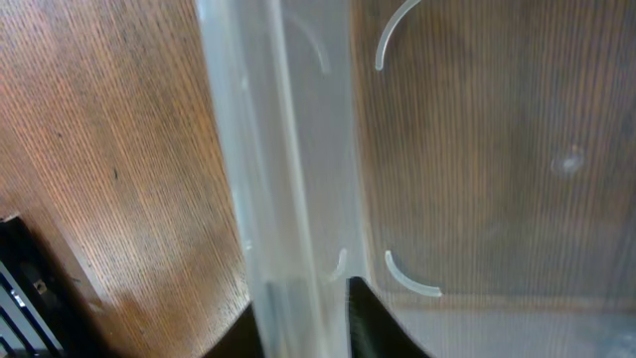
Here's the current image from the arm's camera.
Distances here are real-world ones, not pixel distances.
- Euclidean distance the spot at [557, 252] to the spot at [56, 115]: 10.3 inches
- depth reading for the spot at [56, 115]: 6.6 inches
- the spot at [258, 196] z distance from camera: 6.6 inches
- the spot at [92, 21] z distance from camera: 5.7 inches
